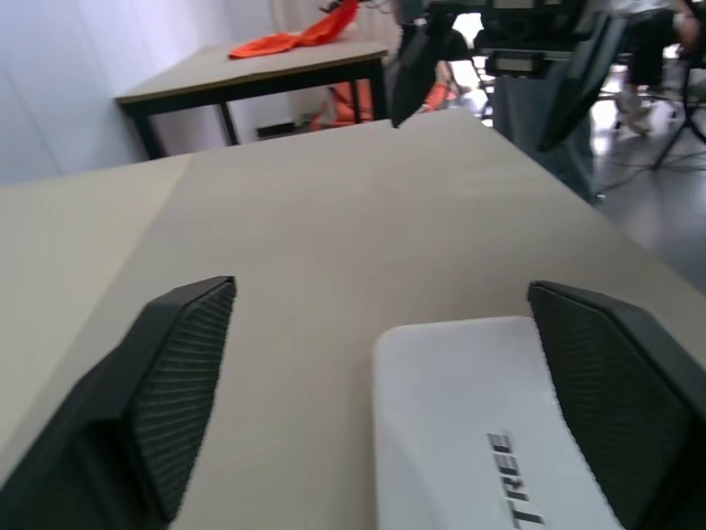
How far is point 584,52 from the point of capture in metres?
0.21

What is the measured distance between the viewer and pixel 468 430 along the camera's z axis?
0.621 feet

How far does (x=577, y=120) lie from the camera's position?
0.656 ft

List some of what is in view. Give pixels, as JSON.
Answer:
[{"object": "orange cloth", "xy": [318, 33]}]

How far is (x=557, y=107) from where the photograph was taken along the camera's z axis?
0.20 metres

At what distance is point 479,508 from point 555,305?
4.14 inches

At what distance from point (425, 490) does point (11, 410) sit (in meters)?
0.24

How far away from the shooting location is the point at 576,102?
0.642ft

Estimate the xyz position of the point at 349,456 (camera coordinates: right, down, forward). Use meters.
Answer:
(-0.001, 0.083, 0.188)

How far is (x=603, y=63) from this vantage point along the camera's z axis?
0.20 meters

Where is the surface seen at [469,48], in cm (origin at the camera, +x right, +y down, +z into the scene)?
(7.1, -13.4, 26.2)

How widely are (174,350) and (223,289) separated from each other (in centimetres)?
2.7

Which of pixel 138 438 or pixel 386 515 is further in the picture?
pixel 386 515

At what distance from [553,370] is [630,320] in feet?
0.08

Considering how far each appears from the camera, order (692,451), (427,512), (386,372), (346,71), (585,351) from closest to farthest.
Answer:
(692,451) → (585,351) → (427,512) → (386,372) → (346,71)

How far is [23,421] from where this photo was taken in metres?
0.24

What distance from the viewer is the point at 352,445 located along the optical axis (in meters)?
0.19

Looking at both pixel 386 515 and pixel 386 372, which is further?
pixel 386 372
